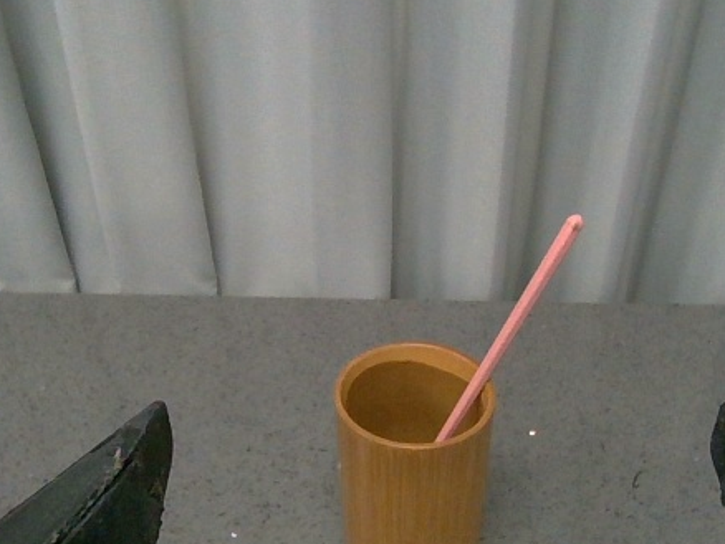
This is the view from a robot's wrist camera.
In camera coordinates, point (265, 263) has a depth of 65.1 centimeters.
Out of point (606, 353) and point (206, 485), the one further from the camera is point (606, 353).
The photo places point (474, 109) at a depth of 56.7 centimeters.
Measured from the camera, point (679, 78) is 58.4 centimeters away.
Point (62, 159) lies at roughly 60.5 centimeters from the camera.
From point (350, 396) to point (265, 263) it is 32.4 centimeters.
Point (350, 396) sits 34.8 centimeters from the camera.
